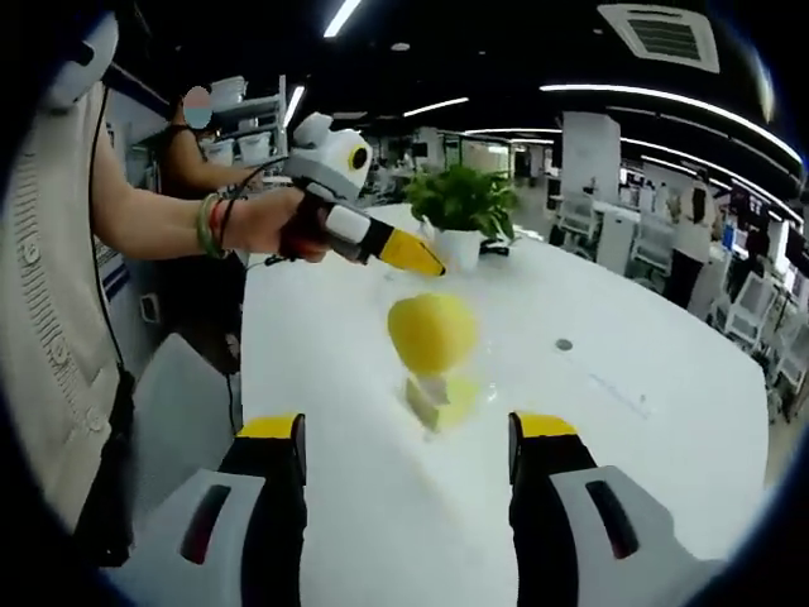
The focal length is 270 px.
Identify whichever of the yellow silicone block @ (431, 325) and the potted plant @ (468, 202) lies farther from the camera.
The potted plant
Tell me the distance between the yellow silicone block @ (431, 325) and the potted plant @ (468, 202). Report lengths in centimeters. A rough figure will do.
Roughly 57 cm
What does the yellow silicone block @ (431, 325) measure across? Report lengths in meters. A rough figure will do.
Roughly 0.07 m
